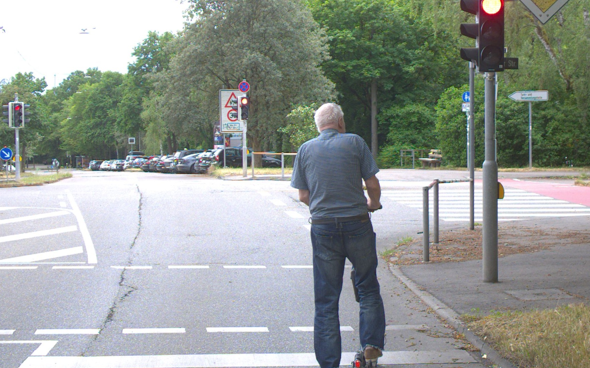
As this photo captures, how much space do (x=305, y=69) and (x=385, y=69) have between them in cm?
959

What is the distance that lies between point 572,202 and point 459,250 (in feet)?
36.9

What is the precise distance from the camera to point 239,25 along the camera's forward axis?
5288 centimetres

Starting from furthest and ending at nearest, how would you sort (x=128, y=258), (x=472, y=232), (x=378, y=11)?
(x=378, y=11) > (x=472, y=232) > (x=128, y=258)

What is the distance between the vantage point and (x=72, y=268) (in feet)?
46.7

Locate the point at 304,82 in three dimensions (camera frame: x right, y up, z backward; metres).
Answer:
(0.43, 4.69, -53.62)

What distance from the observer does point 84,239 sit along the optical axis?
17970 millimetres

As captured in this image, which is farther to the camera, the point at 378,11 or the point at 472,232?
the point at 378,11

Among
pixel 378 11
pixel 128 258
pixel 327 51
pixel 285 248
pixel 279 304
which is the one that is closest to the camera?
pixel 279 304

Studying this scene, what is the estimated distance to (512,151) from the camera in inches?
1743

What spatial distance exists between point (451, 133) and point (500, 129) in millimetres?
5391

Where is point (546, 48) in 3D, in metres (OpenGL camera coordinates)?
(10.89, 5.84, -50.02)

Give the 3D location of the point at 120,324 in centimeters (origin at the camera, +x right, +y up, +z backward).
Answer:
(-153, -123, -1013)

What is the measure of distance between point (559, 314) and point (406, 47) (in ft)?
171

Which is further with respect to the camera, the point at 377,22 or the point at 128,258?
the point at 377,22

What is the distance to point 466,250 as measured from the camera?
16.5 m

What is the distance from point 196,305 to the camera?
36.9 feet

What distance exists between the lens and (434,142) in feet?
196

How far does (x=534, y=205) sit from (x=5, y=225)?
11.9 meters

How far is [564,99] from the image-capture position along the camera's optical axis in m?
44.4

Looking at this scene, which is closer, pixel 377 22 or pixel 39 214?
pixel 39 214

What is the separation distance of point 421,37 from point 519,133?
752 inches

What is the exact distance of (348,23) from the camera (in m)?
61.2
